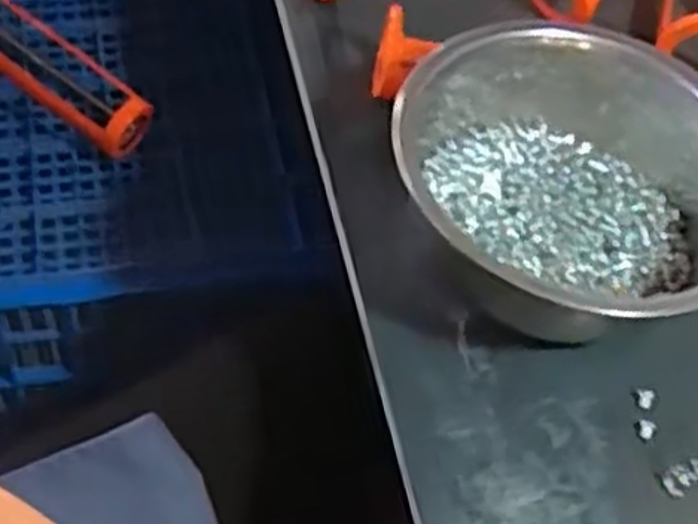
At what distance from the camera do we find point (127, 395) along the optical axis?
61.1cm

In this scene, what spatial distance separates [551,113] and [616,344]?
152mm

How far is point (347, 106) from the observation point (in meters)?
0.616

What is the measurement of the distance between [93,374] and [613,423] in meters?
0.482

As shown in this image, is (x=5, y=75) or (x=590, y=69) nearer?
(x=590, y=69)

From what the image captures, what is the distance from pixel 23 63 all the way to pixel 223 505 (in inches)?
17.82

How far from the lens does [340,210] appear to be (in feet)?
1.807

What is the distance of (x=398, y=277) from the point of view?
50.9 cm

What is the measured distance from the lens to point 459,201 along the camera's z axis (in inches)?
21.41

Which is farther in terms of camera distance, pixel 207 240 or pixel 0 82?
pixel 0 82

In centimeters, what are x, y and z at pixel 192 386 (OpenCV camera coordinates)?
(-10.0, 8.0, 61.6)

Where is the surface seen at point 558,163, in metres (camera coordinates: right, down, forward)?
(0.119, -0.056, 0.581)

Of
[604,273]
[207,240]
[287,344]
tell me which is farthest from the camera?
[207,240]

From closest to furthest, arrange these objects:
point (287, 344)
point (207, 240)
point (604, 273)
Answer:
point (604, 273) < point (287, 344) < point (207, 240)

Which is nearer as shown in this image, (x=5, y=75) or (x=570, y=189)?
(x=570, y=189)

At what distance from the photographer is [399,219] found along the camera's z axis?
535 millimetres

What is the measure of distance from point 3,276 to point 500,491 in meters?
0.440

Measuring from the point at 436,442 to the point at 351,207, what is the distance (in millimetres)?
147

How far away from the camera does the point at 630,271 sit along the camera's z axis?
0.538 metres

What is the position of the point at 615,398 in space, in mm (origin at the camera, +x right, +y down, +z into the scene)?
(133, 69, 506)

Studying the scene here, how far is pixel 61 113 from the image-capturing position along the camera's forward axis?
0.820 m

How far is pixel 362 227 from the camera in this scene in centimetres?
54.5

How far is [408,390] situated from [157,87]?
0.510 meters
